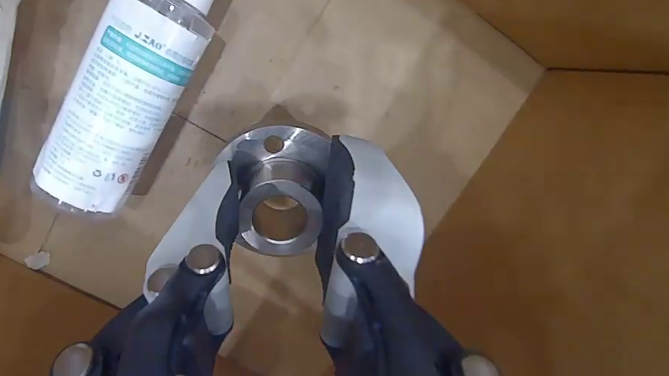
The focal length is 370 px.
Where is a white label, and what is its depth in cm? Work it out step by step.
Position in the image: (138, 61)
Edge pixels: (65, 202), (161, 15)
Span in pixels = √((161 - 65)² + (202 - 15)²) = 210 px
Real span ≈ 8.1 cm
Depth = focal length × real span / span in pixels = 370 × 8.1 / 210 = 14.3 cm
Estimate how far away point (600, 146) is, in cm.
11.9
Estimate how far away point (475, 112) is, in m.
0.170
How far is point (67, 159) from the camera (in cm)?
13.8
